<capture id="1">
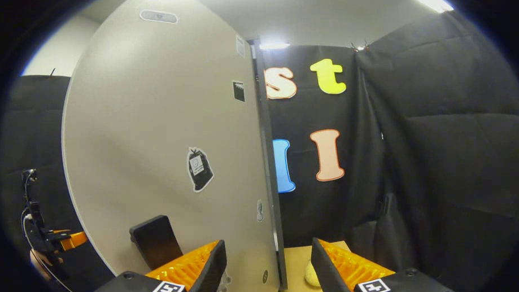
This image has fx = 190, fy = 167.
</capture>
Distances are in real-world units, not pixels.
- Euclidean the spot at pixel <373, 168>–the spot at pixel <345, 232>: 47.7 cm
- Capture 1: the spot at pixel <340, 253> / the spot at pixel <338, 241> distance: 109.3 cm
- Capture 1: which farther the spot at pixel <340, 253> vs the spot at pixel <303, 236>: the spot at pixel <303, 236>
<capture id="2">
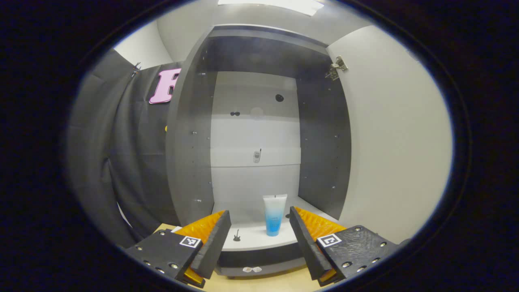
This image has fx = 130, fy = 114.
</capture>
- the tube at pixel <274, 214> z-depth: 24.9 cm
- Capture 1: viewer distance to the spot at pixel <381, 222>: 75.8 cm
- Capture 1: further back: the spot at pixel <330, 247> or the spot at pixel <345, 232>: the spot at pixel <345, 232>
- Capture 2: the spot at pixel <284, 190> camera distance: 52.5 cm
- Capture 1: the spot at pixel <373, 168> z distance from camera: 84.7 cm
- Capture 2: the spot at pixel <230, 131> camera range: 48.7 cm
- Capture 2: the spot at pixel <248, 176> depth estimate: 49.3 cm
